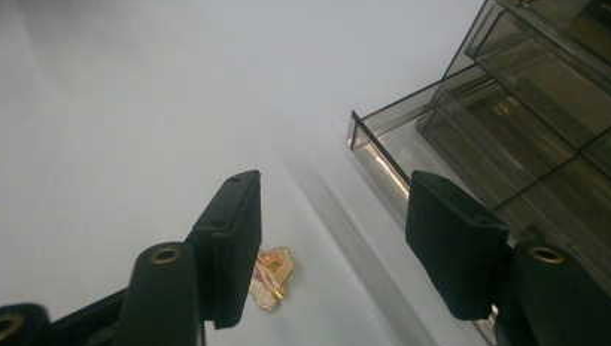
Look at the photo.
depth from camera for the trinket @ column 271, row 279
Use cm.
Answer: I'd estimate 17.2 centimeters.
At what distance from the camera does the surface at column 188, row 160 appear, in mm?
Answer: The camera is 216 millimeters from the surface at column 188, row 160.
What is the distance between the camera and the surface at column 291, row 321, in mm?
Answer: It's roughly 170 millimeters from the lens.
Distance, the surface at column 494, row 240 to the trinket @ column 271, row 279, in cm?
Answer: 12.6 centimeters or so.
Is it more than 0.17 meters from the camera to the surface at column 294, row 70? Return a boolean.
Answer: True
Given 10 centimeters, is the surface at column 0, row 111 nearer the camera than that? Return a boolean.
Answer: False
